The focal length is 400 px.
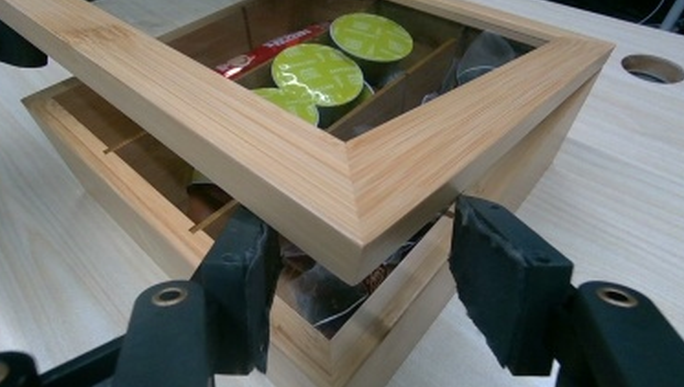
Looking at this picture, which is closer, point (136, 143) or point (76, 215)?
point (136, 143)

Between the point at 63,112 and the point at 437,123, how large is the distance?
196 mm

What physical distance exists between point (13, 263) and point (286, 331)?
221 millimetres

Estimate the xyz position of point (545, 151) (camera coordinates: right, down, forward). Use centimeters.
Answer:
(11.6, -2.4, 23.1)

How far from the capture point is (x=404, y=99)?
0.748 feet

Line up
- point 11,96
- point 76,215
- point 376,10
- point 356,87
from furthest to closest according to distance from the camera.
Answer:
point 11,96, point 376,10, point 76,215, point 356,87

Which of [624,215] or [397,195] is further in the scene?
[624,215]

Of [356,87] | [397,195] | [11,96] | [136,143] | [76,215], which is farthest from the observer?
[11,96]

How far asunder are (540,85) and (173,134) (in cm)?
14.6

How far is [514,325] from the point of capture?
7.3cm

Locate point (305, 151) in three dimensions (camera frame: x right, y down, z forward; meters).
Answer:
(-0.008, -0.009, 0.089)

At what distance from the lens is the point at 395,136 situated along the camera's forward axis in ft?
0.33

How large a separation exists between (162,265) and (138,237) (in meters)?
0.02

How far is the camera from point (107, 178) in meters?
0.17

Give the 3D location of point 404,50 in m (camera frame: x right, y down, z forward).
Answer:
(0.039, -0.089, 0.250)

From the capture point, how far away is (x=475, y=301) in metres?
0.09

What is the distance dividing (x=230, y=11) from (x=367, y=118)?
145mm

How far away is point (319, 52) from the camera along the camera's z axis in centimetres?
24.1

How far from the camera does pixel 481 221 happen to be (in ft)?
0.28

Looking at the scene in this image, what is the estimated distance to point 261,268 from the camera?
0.08 m

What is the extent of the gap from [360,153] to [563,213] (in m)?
0.21

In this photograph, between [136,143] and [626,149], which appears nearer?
[136,143]

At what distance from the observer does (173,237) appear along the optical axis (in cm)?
14.9
